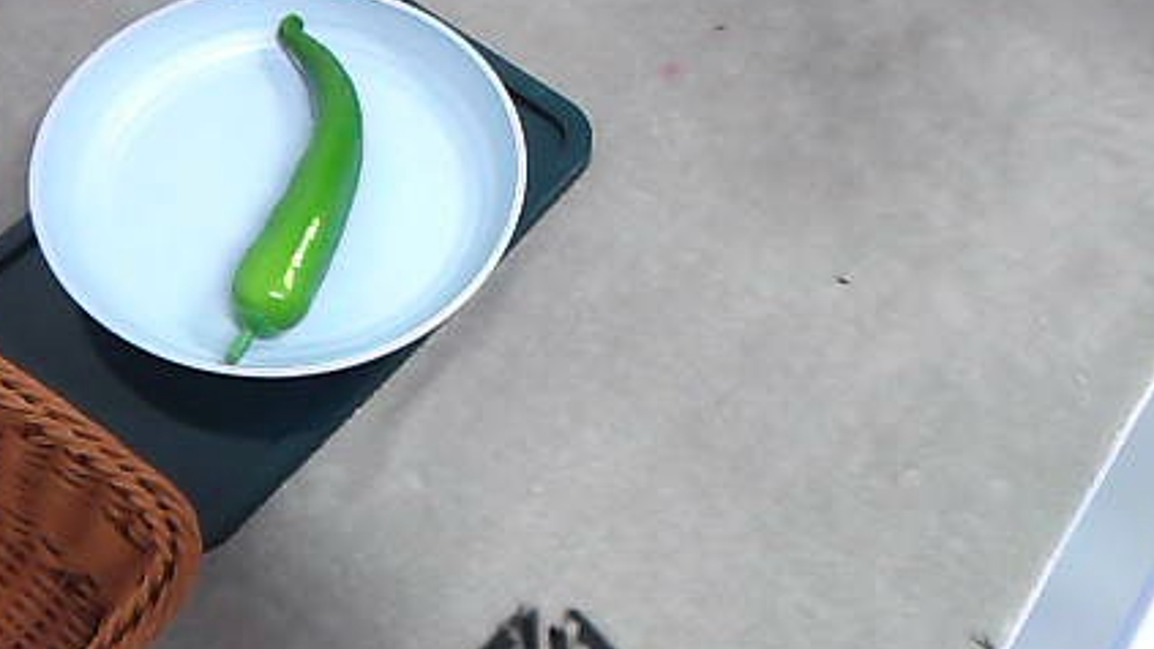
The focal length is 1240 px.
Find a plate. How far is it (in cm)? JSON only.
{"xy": [173, 140], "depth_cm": 54.4}
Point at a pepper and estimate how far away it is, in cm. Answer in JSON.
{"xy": [287, 263], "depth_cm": 49.0}
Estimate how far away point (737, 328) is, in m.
0.514
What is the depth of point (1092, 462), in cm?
49.0
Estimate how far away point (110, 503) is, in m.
0.409
